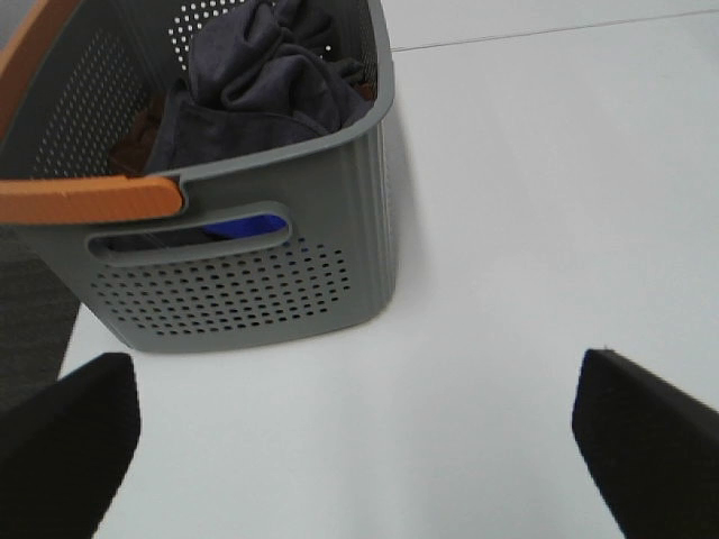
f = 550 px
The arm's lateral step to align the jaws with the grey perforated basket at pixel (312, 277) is 0.027 m to the left.
